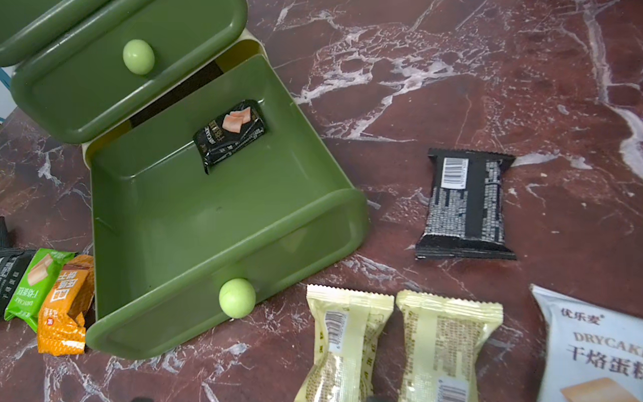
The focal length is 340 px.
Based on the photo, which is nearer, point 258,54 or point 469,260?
point 469,260

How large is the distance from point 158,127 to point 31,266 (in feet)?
0.62

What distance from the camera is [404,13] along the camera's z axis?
39.8cm

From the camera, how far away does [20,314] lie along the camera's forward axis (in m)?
0.27

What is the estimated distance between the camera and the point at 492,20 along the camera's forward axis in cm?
36.0

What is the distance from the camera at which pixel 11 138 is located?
0.47m

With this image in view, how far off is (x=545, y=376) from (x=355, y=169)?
0.17 m

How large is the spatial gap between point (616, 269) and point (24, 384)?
1.428 feet

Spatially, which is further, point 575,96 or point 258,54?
point 258,54

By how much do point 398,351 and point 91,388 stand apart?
9.26 inches

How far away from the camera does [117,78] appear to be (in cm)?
26.0

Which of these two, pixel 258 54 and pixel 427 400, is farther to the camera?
pixel 258 54

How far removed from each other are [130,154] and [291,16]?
26.8cm

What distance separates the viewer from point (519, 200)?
25.7 centimetres

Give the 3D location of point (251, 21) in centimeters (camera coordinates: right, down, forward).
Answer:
(-10.0, -23.0, 47.1)

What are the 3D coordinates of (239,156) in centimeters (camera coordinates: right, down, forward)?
(-8.2, -4.1, 32.5)

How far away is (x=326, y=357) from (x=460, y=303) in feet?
0.27

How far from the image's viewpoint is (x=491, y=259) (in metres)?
0.24

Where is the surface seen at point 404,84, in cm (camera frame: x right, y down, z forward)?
(7.3, -9.9, 34.0)

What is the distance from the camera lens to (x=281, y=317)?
240 millimetres

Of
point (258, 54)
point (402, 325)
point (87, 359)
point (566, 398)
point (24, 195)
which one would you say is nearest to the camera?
point (566, 398)

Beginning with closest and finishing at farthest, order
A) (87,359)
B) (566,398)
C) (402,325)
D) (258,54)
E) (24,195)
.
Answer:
1. (566,398)
2. (402,325)
3. (87,359)
4. (258,54)
5. (24,195)

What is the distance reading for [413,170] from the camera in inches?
11.30
